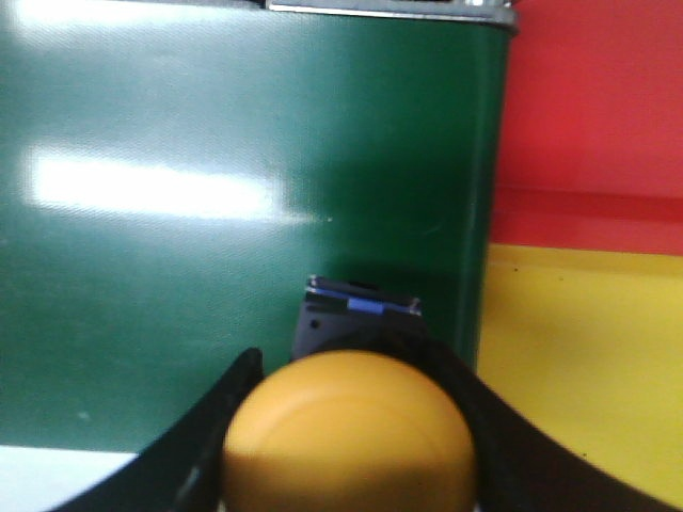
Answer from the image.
depth difference (the spot at (504, 148) farther than the spot at (306, 59)) (cm) ... 7.0
the spot at (22, 397) z-depth (cm) ... 17.8
nearest pick (the spot at (539, 447), the spot at (507, 225)) ... spot at (539, 447)
